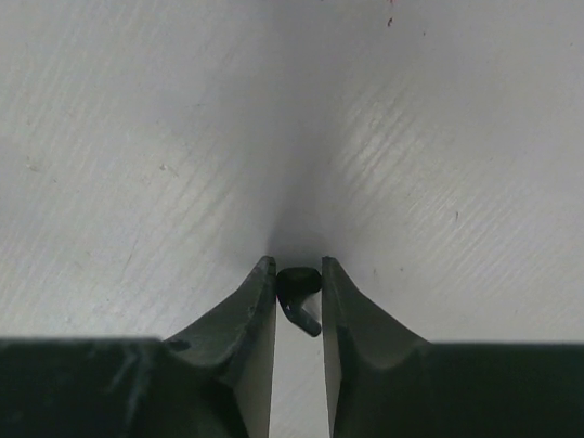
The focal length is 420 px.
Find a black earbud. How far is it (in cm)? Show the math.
Pixel: (301, 298)
Edge pixels: (298, 326), (299, 266)
Span in the image = √((299 − 298)² + (326 − 266)²) = 60 px
Real span ≈ 2.2 cm
Distance from the camera = focal length × real span / span in the image = 420 × 2.2 / 60 = 15.4 cm
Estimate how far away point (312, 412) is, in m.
0.185
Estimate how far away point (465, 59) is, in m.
0.124
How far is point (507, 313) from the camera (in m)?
0.166
